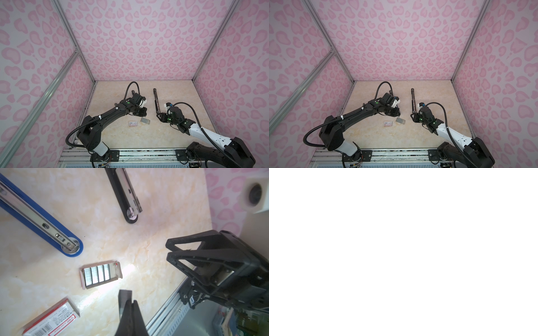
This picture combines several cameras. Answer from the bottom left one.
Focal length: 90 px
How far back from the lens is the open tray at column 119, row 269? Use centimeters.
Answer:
About 22.5 centimeters.
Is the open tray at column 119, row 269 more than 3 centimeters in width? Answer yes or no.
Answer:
Yes.
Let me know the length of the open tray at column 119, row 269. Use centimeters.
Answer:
About 8.6 centimeters.
